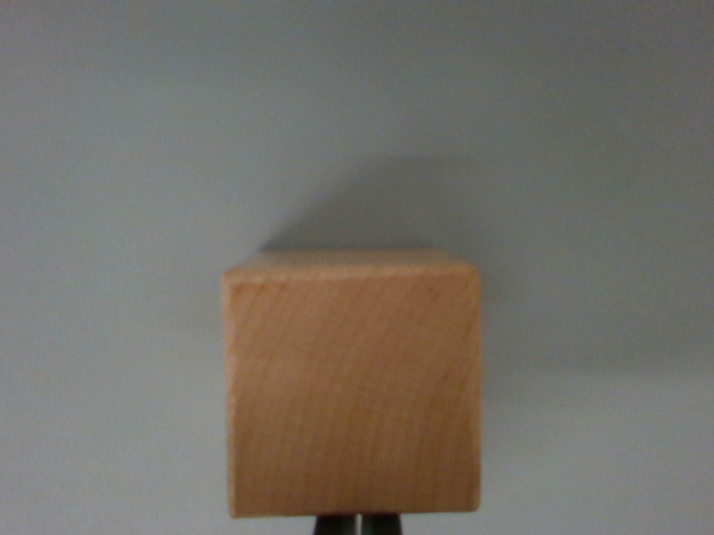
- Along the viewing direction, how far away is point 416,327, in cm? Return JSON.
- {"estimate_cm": 11}
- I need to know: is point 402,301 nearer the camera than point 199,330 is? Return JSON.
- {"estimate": true}
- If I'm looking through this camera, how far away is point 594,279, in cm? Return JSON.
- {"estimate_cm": 16}
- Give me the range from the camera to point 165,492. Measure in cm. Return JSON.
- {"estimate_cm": 16}
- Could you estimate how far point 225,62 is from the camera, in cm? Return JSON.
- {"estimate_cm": 15}
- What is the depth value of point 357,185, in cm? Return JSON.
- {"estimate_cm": 15}
